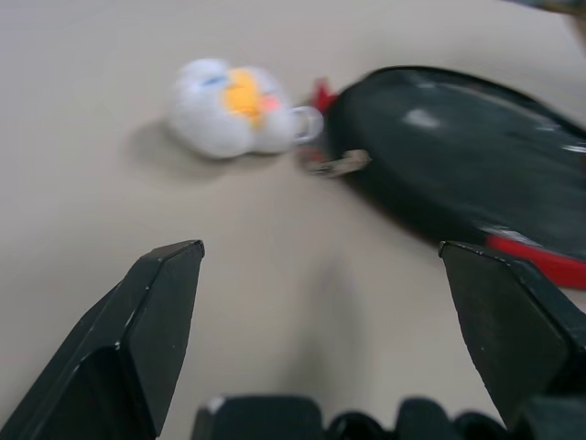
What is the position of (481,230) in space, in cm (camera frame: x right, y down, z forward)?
(8.3, 0.3, 15.9)

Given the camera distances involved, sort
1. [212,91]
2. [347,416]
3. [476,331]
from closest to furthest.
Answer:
[347,416], [476,331], [212,91]

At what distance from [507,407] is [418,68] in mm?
254

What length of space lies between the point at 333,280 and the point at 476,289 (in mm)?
72

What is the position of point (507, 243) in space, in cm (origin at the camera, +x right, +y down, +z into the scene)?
(8.9, 0.8, 15.0)

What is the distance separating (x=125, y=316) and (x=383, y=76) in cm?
24.0

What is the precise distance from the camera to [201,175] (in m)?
0.184

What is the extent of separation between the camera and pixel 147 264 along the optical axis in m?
0.075

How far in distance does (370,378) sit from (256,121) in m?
0.123

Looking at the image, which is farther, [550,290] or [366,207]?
[366,207]

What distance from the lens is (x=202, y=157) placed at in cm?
19.4

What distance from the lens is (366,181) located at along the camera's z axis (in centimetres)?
18.6

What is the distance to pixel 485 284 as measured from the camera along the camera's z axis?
0.081 metres

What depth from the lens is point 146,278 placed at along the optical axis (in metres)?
0.071

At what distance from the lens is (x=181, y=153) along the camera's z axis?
193 mm

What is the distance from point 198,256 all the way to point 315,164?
117 mm

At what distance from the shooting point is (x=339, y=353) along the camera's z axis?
130 mm

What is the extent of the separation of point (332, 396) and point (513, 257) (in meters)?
0.074

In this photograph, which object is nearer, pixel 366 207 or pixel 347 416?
pixel 347 416

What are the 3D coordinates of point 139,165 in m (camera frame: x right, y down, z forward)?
(-0.078, -0.029, 0.183)

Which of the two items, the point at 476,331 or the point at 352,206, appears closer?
the point at 476,331

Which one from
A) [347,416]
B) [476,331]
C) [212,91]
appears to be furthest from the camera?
[212,91]

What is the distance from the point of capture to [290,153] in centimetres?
20.6
